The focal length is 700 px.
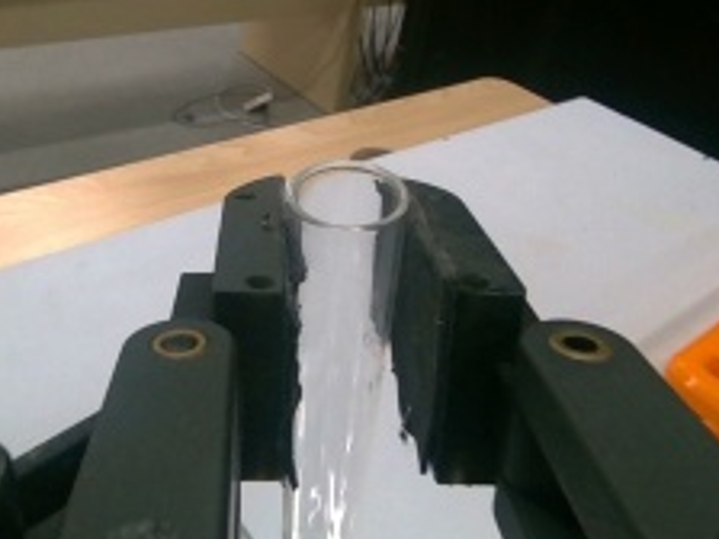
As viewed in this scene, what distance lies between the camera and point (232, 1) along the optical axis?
66.81 inches

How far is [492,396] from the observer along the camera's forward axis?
0.09m

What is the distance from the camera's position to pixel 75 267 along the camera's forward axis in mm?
383

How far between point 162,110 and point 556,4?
112.7 cm

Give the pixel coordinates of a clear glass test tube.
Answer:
(341, 325)

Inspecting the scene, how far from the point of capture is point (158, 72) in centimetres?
218.6

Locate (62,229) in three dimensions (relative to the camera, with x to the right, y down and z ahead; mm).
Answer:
(-196, -26, 438)

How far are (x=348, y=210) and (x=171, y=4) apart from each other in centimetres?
168.0

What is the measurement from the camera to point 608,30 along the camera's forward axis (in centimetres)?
136.1

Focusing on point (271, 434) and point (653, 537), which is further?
point (271, 434)

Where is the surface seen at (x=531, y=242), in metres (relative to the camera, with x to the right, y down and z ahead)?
(0.113, -0.019, 0.485)

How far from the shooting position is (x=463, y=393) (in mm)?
85

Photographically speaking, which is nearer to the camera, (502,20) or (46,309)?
(46,309)

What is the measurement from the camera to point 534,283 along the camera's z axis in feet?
1.47

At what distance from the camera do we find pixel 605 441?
0.06 meters

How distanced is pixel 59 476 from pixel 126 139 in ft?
6.21

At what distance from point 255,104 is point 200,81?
0.23 meters
